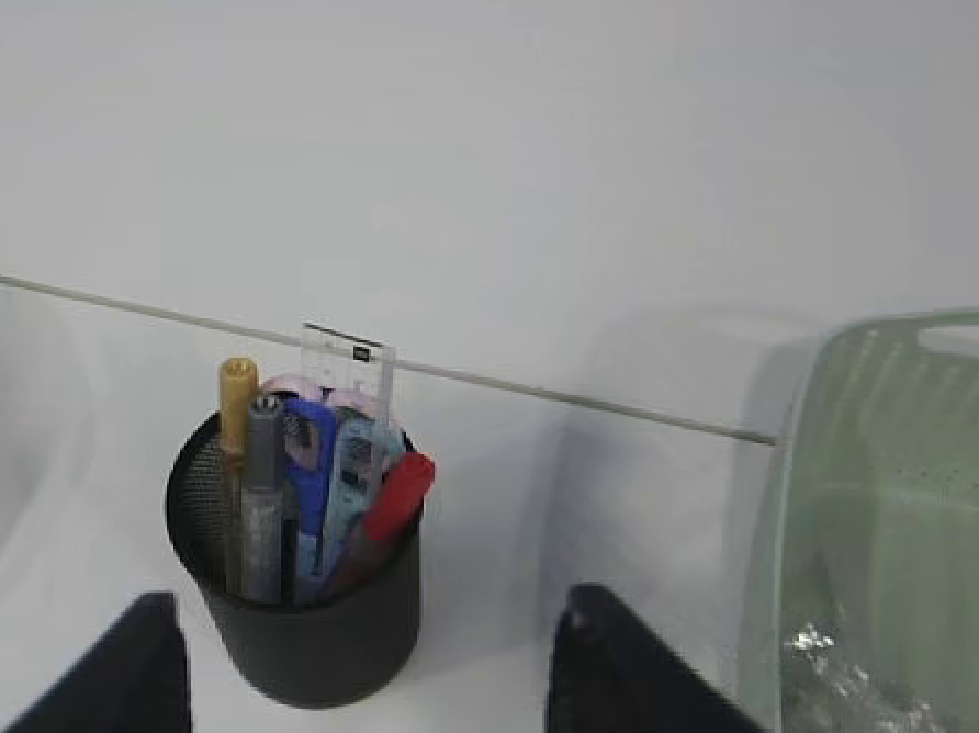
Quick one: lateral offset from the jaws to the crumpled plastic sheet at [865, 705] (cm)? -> right: 16.6 cm
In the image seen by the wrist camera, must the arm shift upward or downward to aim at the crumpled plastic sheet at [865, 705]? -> down
